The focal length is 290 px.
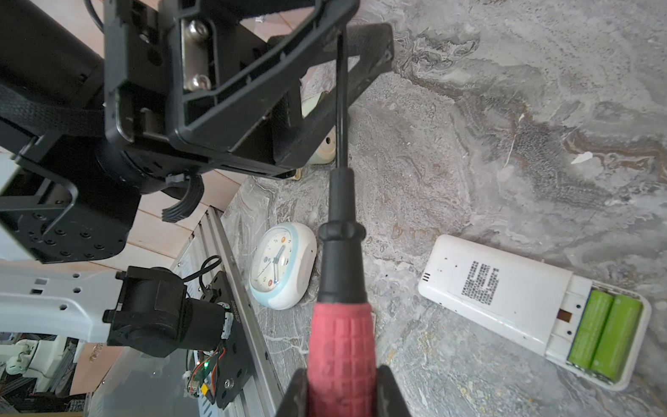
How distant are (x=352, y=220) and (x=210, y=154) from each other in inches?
3.06

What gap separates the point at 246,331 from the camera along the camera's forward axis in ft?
1.27

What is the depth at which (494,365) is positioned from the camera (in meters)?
0.19

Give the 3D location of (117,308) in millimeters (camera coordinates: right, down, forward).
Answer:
(-236, 103, 311)

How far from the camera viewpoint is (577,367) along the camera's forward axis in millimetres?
158

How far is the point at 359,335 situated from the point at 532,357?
17.1cm

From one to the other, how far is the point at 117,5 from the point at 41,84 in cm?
6.7

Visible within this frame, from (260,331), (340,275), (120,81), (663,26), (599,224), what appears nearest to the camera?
(340,275)

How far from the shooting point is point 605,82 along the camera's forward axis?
217 millimetres

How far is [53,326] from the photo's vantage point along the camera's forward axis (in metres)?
0.29

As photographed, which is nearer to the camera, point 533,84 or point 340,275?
point 340,275

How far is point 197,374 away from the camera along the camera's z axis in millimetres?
408

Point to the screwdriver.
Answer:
(339,346)

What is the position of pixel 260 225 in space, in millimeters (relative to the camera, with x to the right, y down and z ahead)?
(-124, 27, 482)

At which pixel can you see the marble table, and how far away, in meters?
[569,125], 0.222 meters

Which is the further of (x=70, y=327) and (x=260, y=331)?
(x=260, y=331)

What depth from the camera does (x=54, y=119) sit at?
5.92 inches

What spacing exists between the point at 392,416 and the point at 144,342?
13.79 inches

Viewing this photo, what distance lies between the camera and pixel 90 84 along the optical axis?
16.1 centimetres

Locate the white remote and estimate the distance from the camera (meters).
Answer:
(494, 290), 0.196 meters
